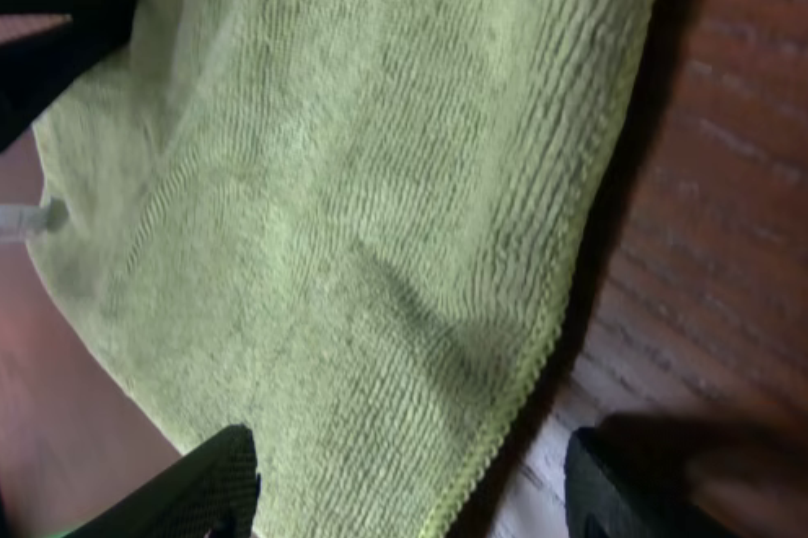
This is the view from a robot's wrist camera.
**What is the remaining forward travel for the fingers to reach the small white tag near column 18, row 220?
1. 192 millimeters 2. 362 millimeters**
1

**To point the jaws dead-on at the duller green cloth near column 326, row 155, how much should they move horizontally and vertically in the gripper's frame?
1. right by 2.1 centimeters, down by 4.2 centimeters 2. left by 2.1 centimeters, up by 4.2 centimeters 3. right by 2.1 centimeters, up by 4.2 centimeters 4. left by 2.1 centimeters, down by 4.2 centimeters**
2

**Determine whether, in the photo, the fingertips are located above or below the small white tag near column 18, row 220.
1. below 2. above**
1

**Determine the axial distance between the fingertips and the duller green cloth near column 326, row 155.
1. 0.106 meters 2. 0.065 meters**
2

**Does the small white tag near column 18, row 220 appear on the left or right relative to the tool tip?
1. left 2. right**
1

